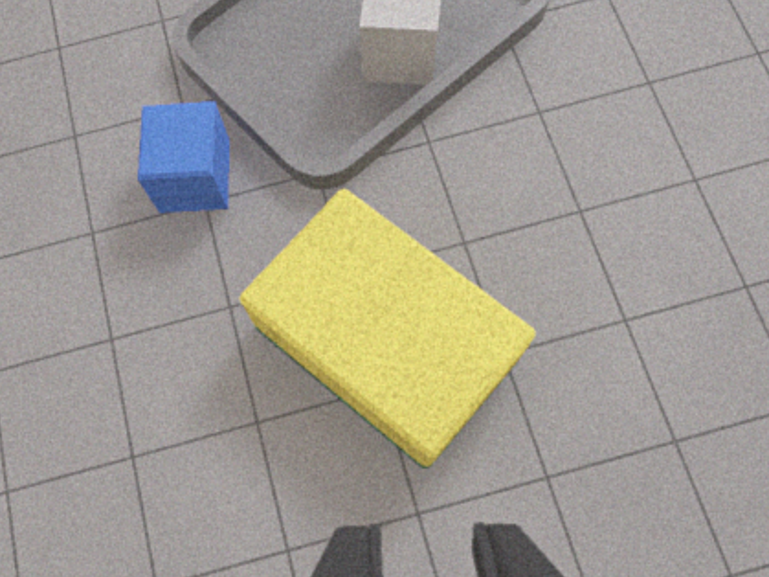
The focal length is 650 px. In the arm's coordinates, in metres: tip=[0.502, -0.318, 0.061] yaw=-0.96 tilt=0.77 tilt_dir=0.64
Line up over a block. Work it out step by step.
Block: pixel (184, 157)
Where the gripper would land if lowered vertically: (406, 547)
Error right in the image ≈ -0.079 m
Error up in the image ≈ 0.143 m
Image right, in the arm's axes = (cos(yaw), sin(yaw)) = (cos(-0.96), sin(-0.96)) = (0.574, -0.819)
Image up, in the arm's axes = (-sin(yaw), cos(yaw)) = (0.819, 0.574)
Move = error right × image right + error up × image up = -0.079 × (0.574, -0.819) + 0.143 × (0.819, 0.574) = (0.072, 0.147) m
New position = tip + move = (0.502, -0.318) + (0.072, 0.147) = (0.574, -0.171) m
Length of the move = √(0.072² + 0.147²) = 0.164 m
Lined up already (within 0.02 m)? 0.164 ≥ 0.02, so no
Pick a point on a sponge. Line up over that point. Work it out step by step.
Sponge: pixel (386, 326)
Where the gripper would land if lowered vertically: (406, 547)
Error right in the image ≈ -0.004 m
Error up in the image ≈ 0.073 m
Image right, in the arm's axes = (cos(yaw), sin(yaw)) = (cos(-0.96), sin(-0.96)) = (0.574, -0.819)
Image up, in the arm's axes = (-sin(yaw), cos(yaw)) = (0.819, 0.574)
Move = error right × image right + error up × image up = -0.004 × (0.574, -0.819) + 0.073 × (0.819, 0.574) = (0.057, 0.045) m
New position = tip + move = (0.502, -0.318) + (0.057, 0.045) = (0.559, -0.273) m
Length of the move = √(0.057² + 0.045²) = 0.073 m
Lined up already (within 0.02 m)? 0.073 ≥ 0.02, so no
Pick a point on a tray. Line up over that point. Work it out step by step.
Tray: pixel (309, 46)
Where the gripper would land if lowered vertically: (406, 547)
Error right in the image ≈ -0.035 m
Error up in the image ≈ 0.214 m
Image right, in the arm's axes = (cos(yaw), sin(yaw)) = (cos(-0.96), sin(-0.96)) = (0.574, -0.819)
Image up, in the arm's axes = (-sin(yaw), cos(yaw)) = (0.819, 0.574)
Move = error right × image right + error up × image up = -0.035 × (0.574, -0.819) + 0.214 × (0.819, 0.574) = (0.155, 0.152) m
New position = tip + move = (0.502, -0.318) + (0.155, 0.152) = (0.657, -0.166) m
Length of the move = √(0.155² + 0.152²) = 0.217 m
Lined up already (within 0.02 m)? 0.217 ≥ 0.02, so no
